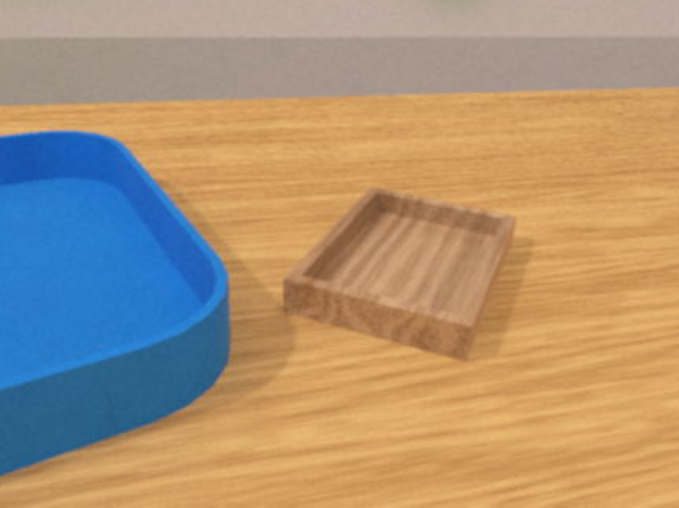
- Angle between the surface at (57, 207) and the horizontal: 0 deg
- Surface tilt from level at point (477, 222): 88 deg
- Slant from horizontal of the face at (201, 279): 90 deg
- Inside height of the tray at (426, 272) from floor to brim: 10mm
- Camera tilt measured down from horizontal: 29 deg
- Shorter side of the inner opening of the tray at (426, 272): 60mm
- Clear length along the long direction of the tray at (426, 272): 84mm
